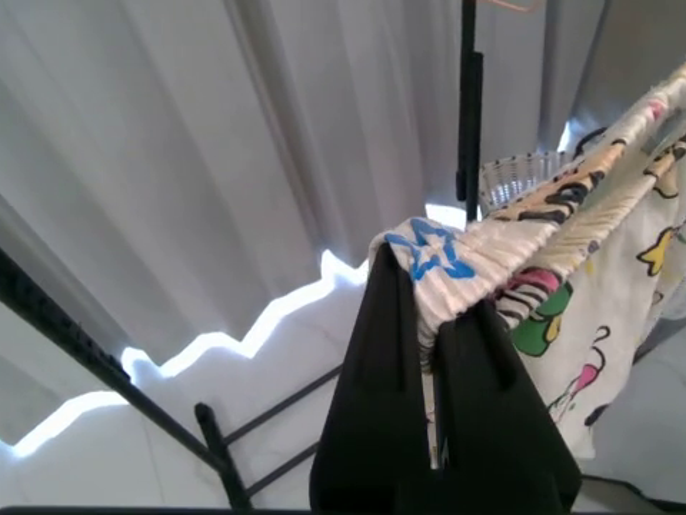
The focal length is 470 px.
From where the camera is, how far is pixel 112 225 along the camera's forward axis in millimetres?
1025

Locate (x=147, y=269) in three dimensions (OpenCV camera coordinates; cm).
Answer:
(-45.7, 2.9, 112.8)

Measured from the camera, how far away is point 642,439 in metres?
0.98

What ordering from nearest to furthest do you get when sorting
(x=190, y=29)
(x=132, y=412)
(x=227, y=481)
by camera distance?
(x=190, y=29), (x=227, y=481), (x=132, y=412)

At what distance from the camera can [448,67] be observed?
1.16m

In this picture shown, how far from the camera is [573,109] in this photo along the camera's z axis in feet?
5.51

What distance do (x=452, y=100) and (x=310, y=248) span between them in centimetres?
54.7

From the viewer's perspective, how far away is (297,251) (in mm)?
1276

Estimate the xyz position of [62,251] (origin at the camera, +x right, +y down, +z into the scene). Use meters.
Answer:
(-0.583, -0.013, 1.008)

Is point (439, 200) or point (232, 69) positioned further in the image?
point (439, 200)

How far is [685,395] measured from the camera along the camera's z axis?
1027 mm

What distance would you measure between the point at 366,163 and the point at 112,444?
951mm

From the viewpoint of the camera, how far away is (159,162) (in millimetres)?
971

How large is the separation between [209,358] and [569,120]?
150.4 cm

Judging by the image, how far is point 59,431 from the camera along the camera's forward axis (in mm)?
1237

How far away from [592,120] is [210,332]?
149.3 cm

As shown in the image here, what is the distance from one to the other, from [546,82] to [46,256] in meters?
1.38

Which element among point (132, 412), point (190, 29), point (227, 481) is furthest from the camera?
point (132, 412)

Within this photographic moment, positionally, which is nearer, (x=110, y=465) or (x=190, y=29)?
(x=190, y=29)

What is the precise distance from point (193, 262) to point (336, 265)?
1.414 feet

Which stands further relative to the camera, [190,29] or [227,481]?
[227,481]

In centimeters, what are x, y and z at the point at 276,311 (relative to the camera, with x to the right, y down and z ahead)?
(-18.9, 15.5, 135.5)

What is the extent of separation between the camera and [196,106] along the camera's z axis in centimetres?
93.9
